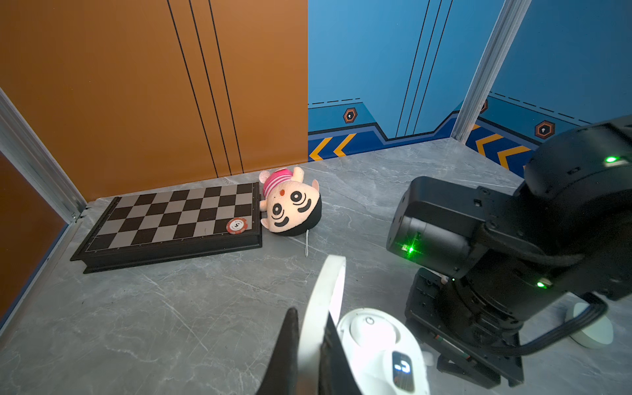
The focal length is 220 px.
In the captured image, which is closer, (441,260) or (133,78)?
(441,260)

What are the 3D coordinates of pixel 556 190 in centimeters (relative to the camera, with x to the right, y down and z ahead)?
(15.0, -0.2, 13.4)

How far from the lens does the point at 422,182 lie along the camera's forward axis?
0.588 ft

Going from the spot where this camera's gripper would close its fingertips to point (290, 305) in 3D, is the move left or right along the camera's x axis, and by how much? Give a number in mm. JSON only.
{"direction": "left", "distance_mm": 28}

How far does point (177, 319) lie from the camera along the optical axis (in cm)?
34.0

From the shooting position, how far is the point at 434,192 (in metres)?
0.172

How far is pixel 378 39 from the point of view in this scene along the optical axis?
572mm

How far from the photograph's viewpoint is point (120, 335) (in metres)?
0.323

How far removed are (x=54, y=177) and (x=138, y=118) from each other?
0.743 feet

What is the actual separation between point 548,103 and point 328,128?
0.593 m

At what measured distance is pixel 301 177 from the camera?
0.491 m

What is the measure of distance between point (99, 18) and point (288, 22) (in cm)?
35.1

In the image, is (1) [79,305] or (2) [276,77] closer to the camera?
(1) [79,305]

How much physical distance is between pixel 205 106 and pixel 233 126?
0.076m

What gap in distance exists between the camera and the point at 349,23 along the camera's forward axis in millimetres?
530

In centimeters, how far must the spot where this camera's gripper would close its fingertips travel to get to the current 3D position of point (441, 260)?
13.1

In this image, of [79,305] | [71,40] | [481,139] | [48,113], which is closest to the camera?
[79,305]

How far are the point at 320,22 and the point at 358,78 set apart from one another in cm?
16.7

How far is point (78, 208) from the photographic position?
1.799 feet

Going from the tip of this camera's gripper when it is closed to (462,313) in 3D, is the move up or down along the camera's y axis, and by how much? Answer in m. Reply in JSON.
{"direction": "down", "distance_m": 0.050}

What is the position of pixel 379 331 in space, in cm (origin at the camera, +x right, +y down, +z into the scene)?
(3.4, 6.2, 10.7)

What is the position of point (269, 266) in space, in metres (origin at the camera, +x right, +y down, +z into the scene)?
(-0.071, 0.127, 0.409)

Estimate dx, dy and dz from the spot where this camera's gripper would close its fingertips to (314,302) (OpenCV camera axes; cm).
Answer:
(0.3, -1.1, -0.8)

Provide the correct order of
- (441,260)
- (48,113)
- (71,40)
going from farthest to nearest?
(48,113), (71,40), (441,260)

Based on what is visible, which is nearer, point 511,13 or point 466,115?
point 511,13

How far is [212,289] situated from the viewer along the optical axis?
376 mm

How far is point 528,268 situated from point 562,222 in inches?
1.49
